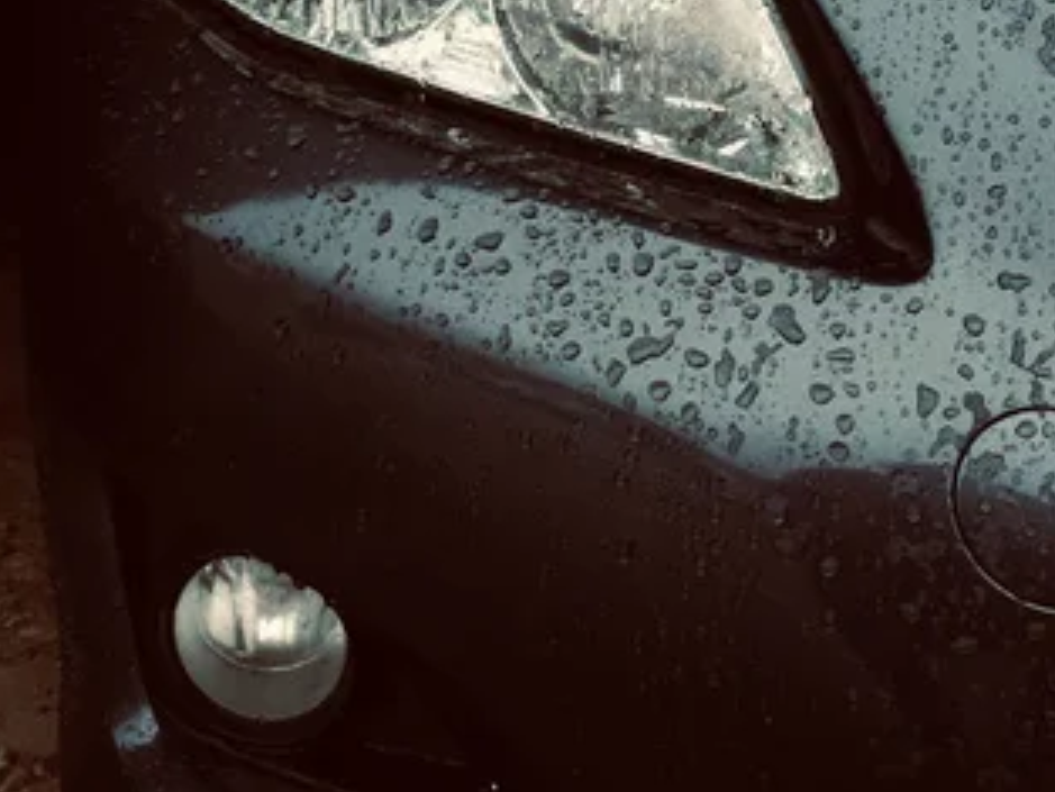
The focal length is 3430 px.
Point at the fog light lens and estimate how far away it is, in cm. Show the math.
Location: (257, 642)
Edges: (183, 588), (332, 695)
Apparent size = √((332 - 183)² + (695 - 588)²) = 183 px
Real size ≈ 8.7 cm
Depth = focal length × real size / apparent size = 3430 × 8.7 / 183 = 163.1 cm
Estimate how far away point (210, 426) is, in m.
1.56
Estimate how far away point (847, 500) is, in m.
1.46
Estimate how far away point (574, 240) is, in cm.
151.4
